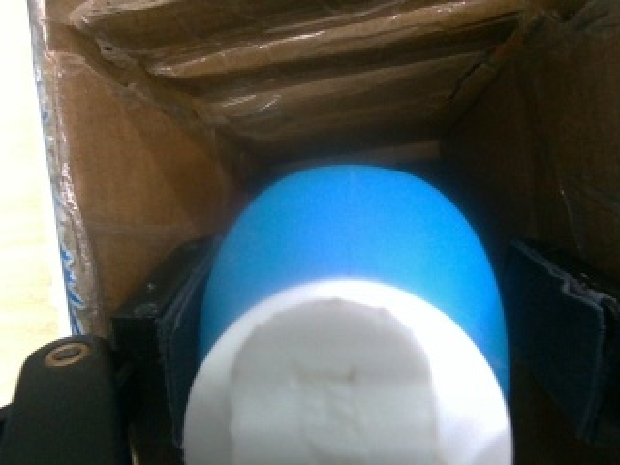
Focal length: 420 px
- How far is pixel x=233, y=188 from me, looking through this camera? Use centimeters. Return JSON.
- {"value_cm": 15}
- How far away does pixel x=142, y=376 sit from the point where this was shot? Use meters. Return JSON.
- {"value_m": 0.07}
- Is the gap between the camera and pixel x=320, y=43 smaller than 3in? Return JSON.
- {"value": false}
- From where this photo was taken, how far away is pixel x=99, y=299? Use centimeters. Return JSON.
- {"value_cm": 7}
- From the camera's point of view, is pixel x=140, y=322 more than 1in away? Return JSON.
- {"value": true}
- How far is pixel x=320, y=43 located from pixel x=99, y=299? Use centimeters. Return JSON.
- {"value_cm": 7}
